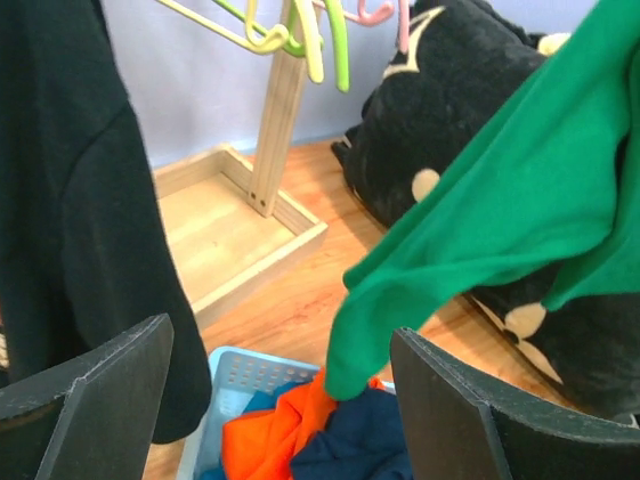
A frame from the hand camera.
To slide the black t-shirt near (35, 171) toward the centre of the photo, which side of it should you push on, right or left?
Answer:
Left
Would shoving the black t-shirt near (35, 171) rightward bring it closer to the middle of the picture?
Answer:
Yes
